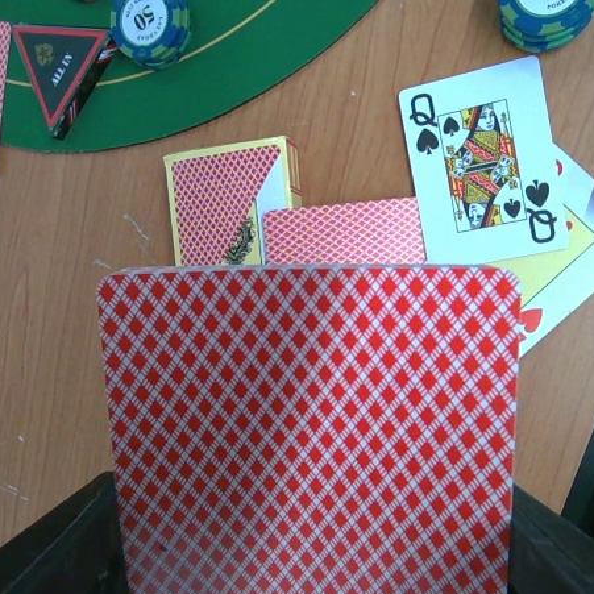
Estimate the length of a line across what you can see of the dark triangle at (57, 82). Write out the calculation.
Real span: about 5.0 cm
Endpoints: (56, 123), (60, 28)
Span in pixels = sqrt((60 - 56)^2 + (123 - 28)^2) = 95 px
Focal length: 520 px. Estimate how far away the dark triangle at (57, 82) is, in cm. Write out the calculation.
Distance from the camera = focal length * real span / span in pixels = 520 * 5.0 / 95 = 27.4 cm
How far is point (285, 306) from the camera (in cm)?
7.2
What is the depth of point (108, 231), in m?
0.295
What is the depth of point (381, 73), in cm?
24.7
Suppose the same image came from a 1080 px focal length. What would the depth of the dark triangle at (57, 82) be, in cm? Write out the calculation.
Distance from the camera = focal length * real span / span in pixels = 1080 * 5.0 / 95 = 56.8 cm
